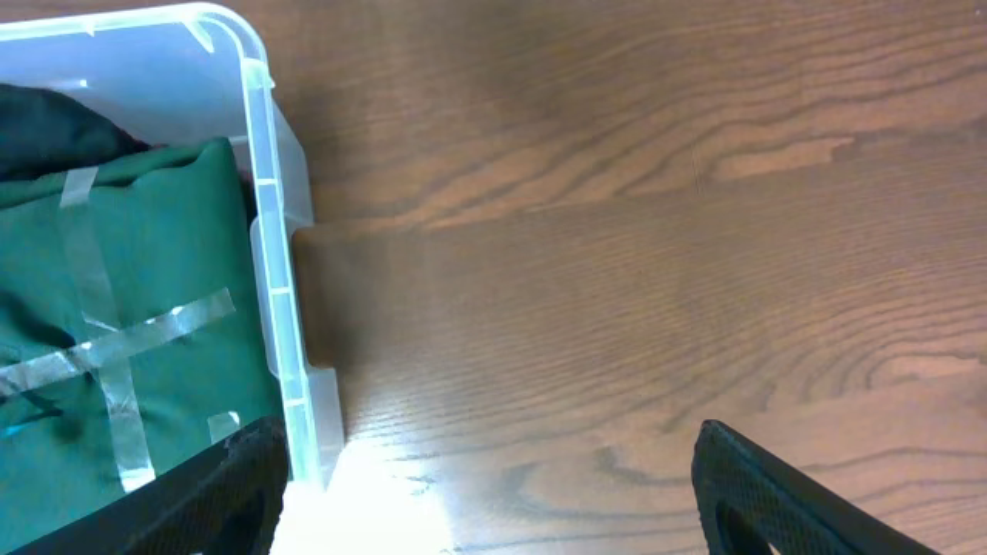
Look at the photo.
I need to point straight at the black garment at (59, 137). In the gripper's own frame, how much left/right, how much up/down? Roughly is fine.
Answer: 0.23 metres left, 0.03 metres up.
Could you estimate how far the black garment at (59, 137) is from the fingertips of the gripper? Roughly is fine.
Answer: 0.30 metres.
